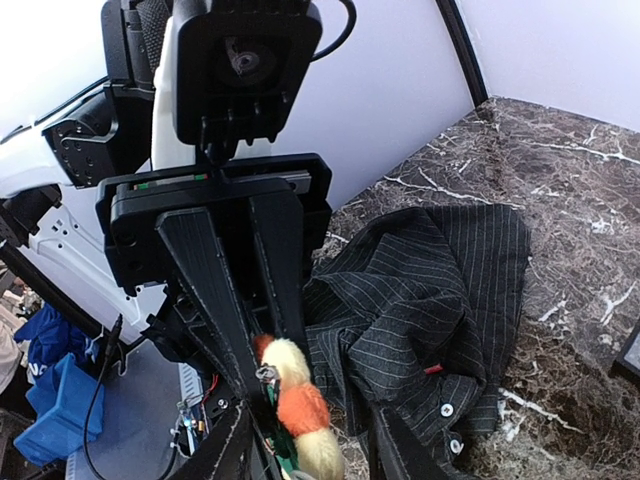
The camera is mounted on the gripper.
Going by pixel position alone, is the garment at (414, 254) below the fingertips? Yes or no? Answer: no
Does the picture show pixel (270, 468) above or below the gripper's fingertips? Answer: below
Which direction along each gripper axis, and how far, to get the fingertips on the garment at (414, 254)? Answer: right: 12.8 centimeters, then down: 10.8 centimeters, then forward: 30.7 centimeters
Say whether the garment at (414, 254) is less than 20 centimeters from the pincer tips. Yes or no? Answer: no
